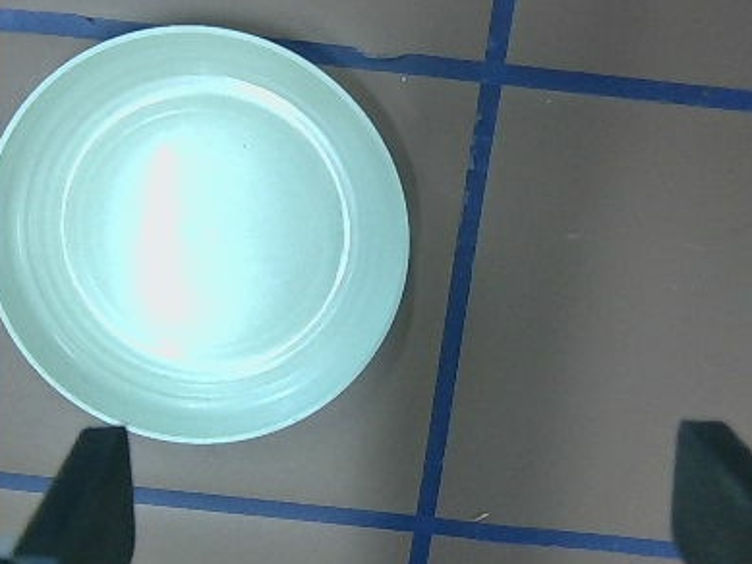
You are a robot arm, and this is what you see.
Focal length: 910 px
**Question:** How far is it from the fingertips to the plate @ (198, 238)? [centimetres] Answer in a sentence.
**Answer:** From the end effector fingertips to the plate @ (198, 238) it is 28.8 cm.

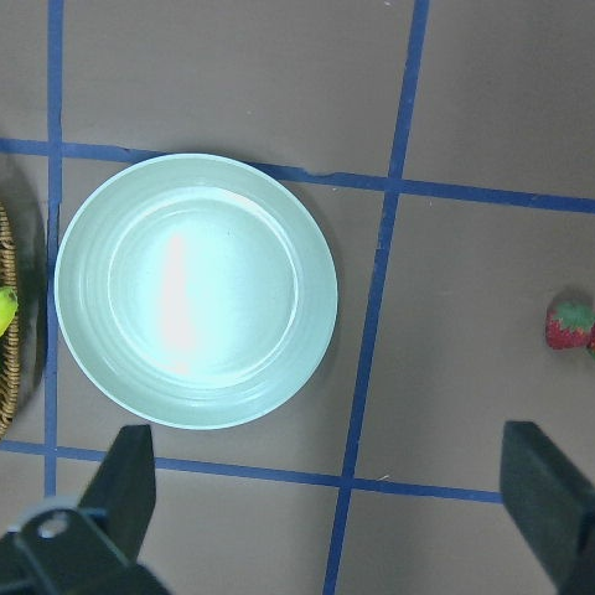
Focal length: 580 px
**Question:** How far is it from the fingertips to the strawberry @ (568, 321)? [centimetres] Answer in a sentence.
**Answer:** From the end effector fingertips to the strawberry @ (568, 321) it is 30.7 cm.

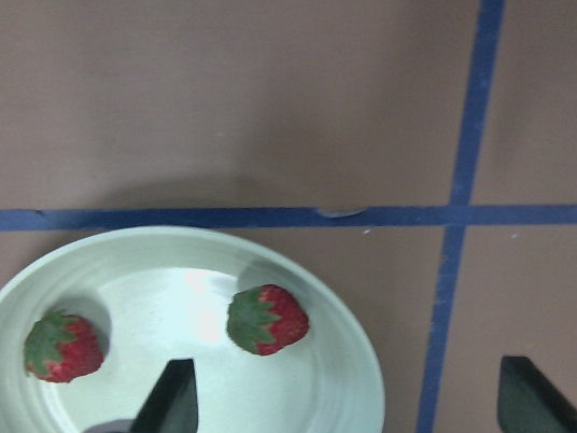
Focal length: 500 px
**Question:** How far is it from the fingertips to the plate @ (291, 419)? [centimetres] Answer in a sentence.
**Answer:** From the end effector fingertips to the plate @ (291, 419) it is 12.2 cm.

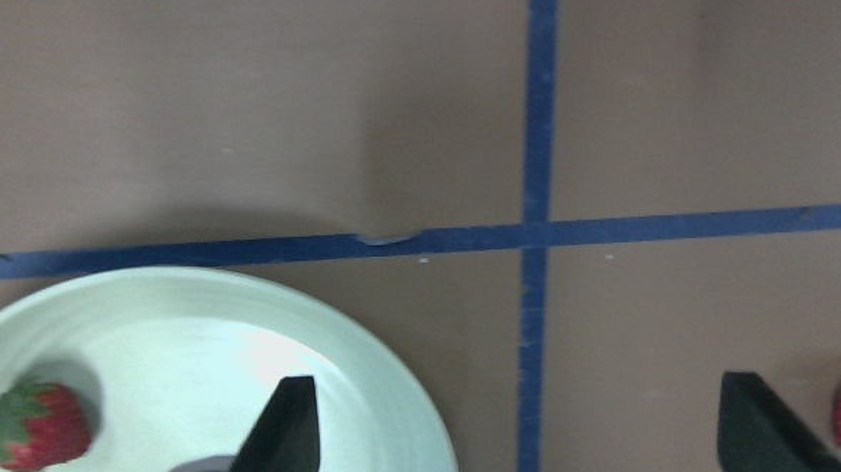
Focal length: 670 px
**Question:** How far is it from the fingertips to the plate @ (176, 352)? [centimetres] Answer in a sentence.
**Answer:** From the end effector fingertips to the plate @ (176, 352) it is 14.4 cm.

